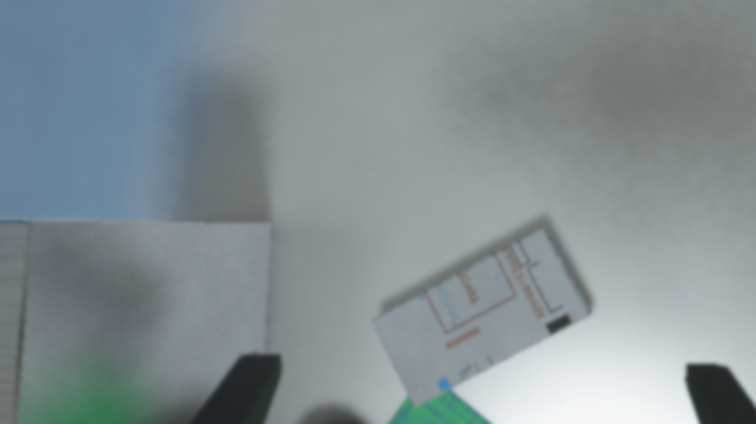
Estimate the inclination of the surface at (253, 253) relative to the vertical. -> 0°.
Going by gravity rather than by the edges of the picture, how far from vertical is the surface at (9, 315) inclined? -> 88°.
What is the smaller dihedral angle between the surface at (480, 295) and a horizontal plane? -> 0°.
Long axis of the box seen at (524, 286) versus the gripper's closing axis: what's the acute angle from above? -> 29°.
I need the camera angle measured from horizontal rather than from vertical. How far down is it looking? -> 73°.
